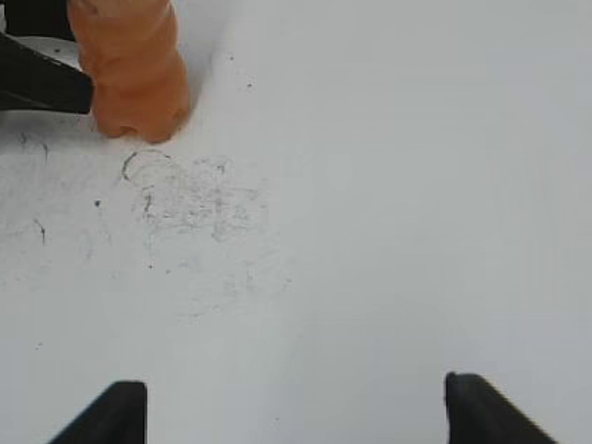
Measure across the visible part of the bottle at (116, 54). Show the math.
Physical size ~ 5.5 cm
Opposite edges: (81, 64), (177, 39)
Size in the image = sqrt((177 - 81)**2 + (64 - 39)**2) = 99 px
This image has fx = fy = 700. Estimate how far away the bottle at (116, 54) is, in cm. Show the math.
Depth = focal length * physical size / size in the image = 700 * 5.5 / 99 = 38.9 cm
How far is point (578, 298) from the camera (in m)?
0.384
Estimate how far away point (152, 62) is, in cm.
38.9
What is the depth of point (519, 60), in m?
0.485
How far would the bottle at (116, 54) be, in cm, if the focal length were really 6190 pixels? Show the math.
Depth = focal length * physical size / size in the image = 6190 * 5.5 / 99 = 343.9 cm
